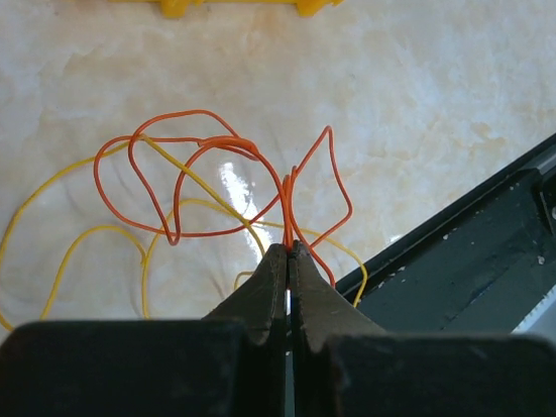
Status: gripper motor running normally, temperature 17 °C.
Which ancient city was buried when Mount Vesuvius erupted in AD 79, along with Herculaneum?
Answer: Pompeii
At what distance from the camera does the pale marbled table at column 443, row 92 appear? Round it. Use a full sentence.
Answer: In camera coordinates, the pale marbled table at column 443, row 92 has a depth of 13 inches.
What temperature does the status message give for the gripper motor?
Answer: The status message gives the gripper motor's temperature as 17 °C.
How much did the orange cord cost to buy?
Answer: I can't tell the cord's price from a photo.
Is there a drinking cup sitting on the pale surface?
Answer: No, there's no cup.
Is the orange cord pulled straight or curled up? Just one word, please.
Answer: Curled
